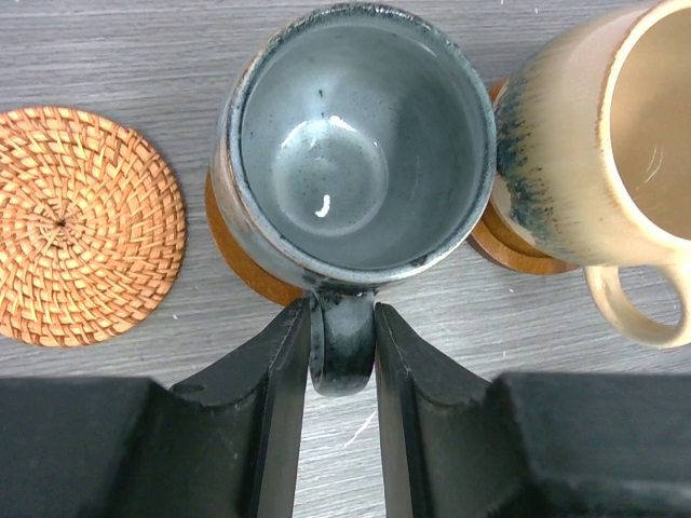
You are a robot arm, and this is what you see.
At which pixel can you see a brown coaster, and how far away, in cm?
(242,264), 19.7cm

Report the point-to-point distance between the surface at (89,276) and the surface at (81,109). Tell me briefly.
Approximately 7.6cm.

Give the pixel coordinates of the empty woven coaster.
(81,221)

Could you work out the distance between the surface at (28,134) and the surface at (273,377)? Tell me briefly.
It's about 17.7cm.

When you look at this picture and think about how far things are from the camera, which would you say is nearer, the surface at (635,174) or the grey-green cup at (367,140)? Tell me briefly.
The grey-green cup at (367,140) is closer to the camera.

